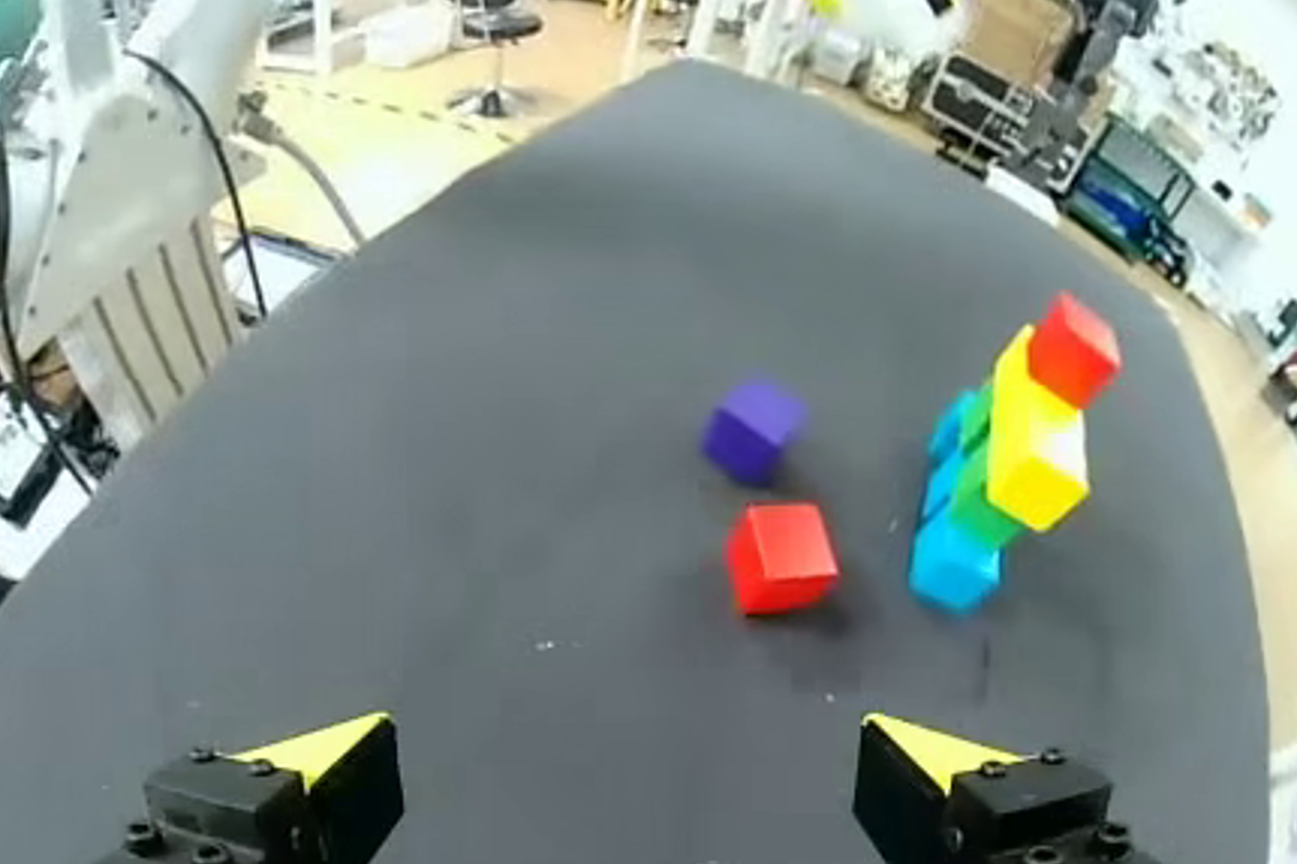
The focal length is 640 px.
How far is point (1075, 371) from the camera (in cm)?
20.9
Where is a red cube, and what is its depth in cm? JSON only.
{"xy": [783, 561], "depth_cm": 22.1}
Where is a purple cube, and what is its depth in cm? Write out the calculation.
Position in the image: (747, 432)
Edges: (728, 472), (777, 386)
Size in the image = sqrt((777 - 728)**2 + (472 - 386)**2) = 99 px
Real size ~ 4.2 cm
Distance = focal length * real size / size in the image = 640 * 4.2 / 99 = 27.2 cm
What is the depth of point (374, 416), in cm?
25.4
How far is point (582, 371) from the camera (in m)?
0.291
